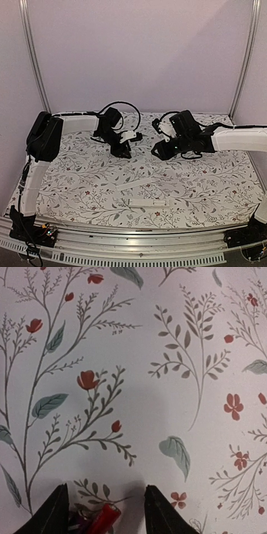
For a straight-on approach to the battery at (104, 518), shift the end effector 0.2cm left and 1.0cm down.
